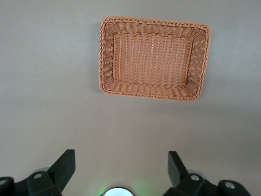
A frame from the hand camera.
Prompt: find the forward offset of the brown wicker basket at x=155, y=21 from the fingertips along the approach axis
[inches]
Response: 13.4in

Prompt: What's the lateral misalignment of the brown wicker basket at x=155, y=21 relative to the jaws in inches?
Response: 3.2in right

